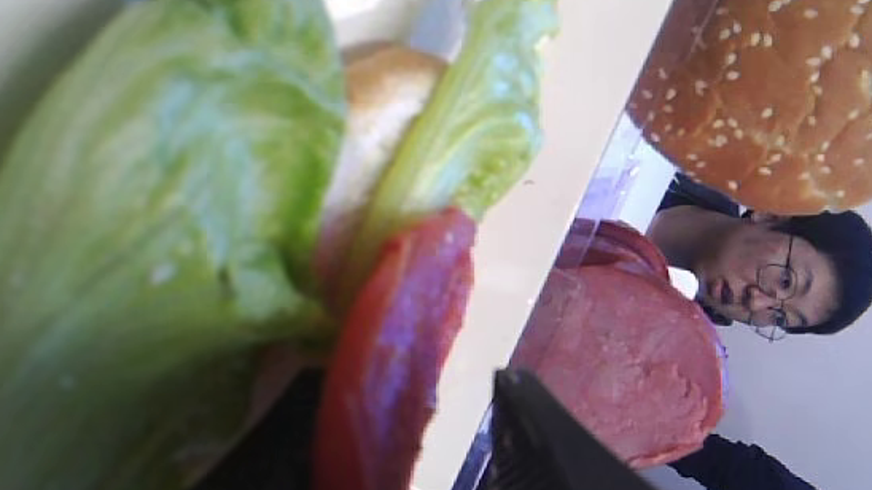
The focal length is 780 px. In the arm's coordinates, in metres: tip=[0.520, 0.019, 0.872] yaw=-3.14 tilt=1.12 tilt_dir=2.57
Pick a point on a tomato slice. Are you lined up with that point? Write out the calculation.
Tomato slice: at (381, 443)
Going straight down, the gripper lands at: (261, 343)
Offset right in the picture ≈ -0.013 m, after correcting for the viewing angle (in raw pixels, the point is right of the landing spot)
Offset up in the picture ≈ 0.019 m, after correcting for the viewing angle (in raw pixels, the point is below the landing spot)
Picture right, in the arm's axes = (cos(yaw), sin(yaw)) = (cos(-3.14), sin(-3.14)) = (-1.000, -0.002)
Picture up, in the arm's axes = (-sin(yaw), cos(yaw)) = (0.002, -1.000)
Move = offset right × picture right + offset up × picture up = -0.013 × (-1.000, -0.002) + 0.019 × (0.002, -1.000) = (0.013, -0.019) m
New position = tip + move = (0.520, 0.019) + (0.013, -0.019) = (0.533, 0.000) m
Distance to move = √(0.013² + (-0.019)²) = 0.023 m
Lined up (within 0.02 m)? 0.023 ≥ 0.02, so no
